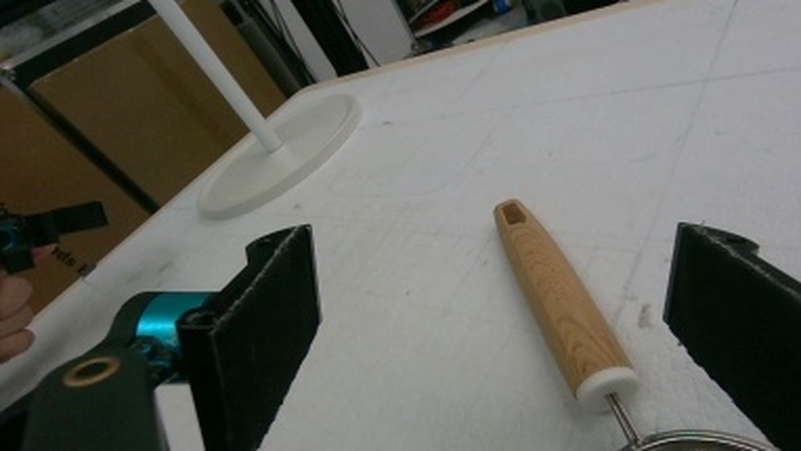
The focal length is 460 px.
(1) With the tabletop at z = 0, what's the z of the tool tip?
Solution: The drop is 0.079m.
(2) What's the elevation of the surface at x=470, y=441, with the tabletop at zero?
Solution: It's 0.000m up.
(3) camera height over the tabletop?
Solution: The camera is at 0.153m.
